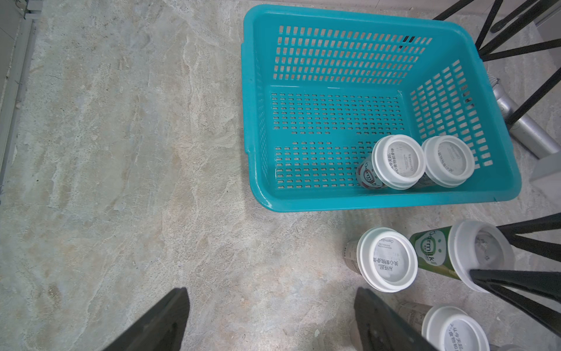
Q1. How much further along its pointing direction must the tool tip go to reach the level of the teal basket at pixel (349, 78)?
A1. 0.331 metres

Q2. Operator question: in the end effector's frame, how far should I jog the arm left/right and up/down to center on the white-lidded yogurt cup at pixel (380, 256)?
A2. 0.131 metres to the right, 0.095 metres down

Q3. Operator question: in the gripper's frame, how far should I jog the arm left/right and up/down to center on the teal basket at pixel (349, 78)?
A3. 0.137 metres to the right, 0.086 metres up

